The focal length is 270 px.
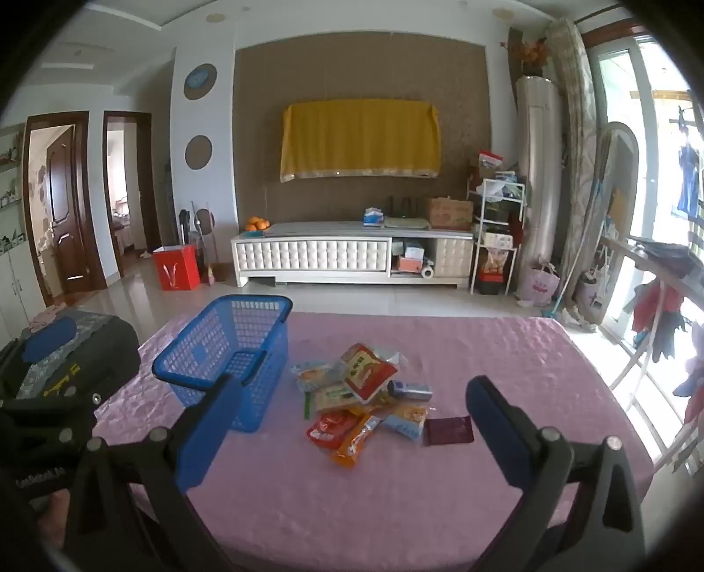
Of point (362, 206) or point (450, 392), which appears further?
point (362, 206)

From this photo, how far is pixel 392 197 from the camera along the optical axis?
1.840m

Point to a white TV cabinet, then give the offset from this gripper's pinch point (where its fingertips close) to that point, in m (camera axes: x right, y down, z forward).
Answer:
(317, 255), offset (-0.239, -0.316, 1.620)

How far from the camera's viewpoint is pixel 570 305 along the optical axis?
147.6 cm

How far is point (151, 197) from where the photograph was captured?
2441mm

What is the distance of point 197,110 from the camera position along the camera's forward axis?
1507 mm

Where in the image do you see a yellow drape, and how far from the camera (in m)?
[361,141], 1.605 m

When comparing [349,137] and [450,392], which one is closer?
[450,392]

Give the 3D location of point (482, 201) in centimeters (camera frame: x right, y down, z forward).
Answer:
(81.5, -61.4, 149.5)

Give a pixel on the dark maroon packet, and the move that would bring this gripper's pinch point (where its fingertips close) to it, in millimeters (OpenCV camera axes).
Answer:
(449, 431), offset (146, 169, 230)

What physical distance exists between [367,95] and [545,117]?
4.140ft

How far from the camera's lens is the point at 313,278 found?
1.818 m

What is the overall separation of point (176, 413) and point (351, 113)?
1880 mm

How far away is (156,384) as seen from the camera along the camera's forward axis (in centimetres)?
42.5

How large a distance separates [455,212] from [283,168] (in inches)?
47.82

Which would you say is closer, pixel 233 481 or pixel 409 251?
pixel 233 481

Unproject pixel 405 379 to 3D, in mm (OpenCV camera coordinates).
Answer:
(98, 152, 483)

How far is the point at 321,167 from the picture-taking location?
1706mm

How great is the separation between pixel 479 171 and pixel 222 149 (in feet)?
6.237

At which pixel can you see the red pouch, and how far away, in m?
(368, 368), 0.418 m

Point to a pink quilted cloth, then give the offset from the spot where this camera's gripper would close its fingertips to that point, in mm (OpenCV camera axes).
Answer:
[484, 352], offset (287, 83, 406)

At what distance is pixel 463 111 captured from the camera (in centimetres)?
149.4

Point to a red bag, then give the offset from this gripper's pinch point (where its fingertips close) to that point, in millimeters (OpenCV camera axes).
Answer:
(176,273), offset (-1361, -228, 1612)
